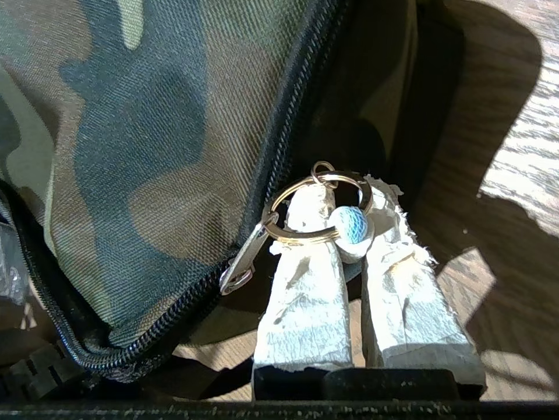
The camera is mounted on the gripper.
Input: Checking: how far is the point at (503, 55) from my camera right now? I need it in m. Number only.
Output: 0.200
Input: is the point at (5, 244) nearer to camera compared to the point at (390, 303)
True or false?
Output: False.
Input: Please give distance of the point at (390, 303) from the point at (94, 243). I need it in m. Number only.
Output: 0.126
Input: Which one's nearer, the point at (16, 342) or the point at (94, 243)?
Output: point at (94, 243)
Input: Compute the norm of the vector from the point at (5, 244) to the point at (16, 342). I need it in m. Number only.
Output: 0.207
Input: Compared with the point at (347, 217), is the point at (478, 270) farther from the camera? True or false?
Output: True.
Input: Not the pixel distance, the real one: how far is the point at (347, 217) from the point at (478, 270)? I need it in m. Number only.
Output: 0.165
